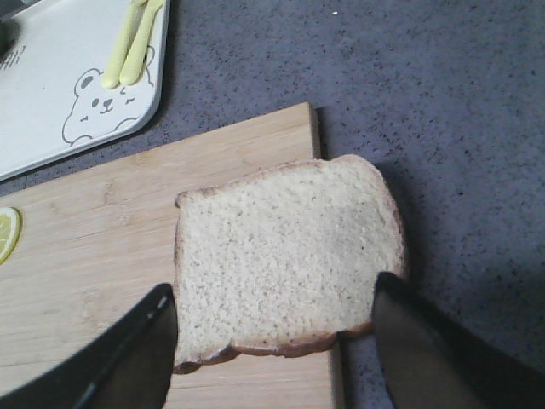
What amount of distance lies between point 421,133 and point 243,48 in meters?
0.183

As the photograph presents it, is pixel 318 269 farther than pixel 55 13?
No

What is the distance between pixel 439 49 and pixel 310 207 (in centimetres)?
14.6

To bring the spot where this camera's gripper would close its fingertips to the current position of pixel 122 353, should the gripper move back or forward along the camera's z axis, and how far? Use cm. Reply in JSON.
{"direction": "back", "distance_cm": 3.8}

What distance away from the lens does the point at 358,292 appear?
207 millimetres

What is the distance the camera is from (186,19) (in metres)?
0.426

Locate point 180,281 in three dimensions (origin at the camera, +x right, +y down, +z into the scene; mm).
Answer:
(-54, 53, 255)

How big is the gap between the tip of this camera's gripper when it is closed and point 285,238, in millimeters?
120

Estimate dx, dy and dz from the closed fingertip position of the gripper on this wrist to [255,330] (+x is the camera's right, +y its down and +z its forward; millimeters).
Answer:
(-10, 39, 105)

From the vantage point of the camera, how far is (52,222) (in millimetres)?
355

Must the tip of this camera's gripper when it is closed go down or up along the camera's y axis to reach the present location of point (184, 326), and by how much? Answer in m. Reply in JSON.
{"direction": "down", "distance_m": 0.044}

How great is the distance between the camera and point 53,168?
41.6 cm

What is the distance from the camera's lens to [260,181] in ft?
0.851

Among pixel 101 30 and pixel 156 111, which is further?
pixel 101 30

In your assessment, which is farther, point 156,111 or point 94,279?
point 156,111

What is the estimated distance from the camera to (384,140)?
273mm

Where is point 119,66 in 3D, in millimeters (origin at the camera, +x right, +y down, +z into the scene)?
(-151, -129, 423)

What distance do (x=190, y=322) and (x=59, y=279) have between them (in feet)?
0.471

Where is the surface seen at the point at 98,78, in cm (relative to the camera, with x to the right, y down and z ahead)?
(-17.9, -12.1, 44.2)

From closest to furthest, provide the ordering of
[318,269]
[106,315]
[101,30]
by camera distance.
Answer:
[318,269] → [106,315] → [101,30]

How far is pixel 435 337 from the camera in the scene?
8.0 cm

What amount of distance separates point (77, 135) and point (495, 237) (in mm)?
370

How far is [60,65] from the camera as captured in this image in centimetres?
48.6

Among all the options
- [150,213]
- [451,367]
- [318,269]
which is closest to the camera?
[451,367]

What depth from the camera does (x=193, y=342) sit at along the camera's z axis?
9.22 inches

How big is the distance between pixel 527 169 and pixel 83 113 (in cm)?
38.7

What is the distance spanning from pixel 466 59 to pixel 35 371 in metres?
0.360
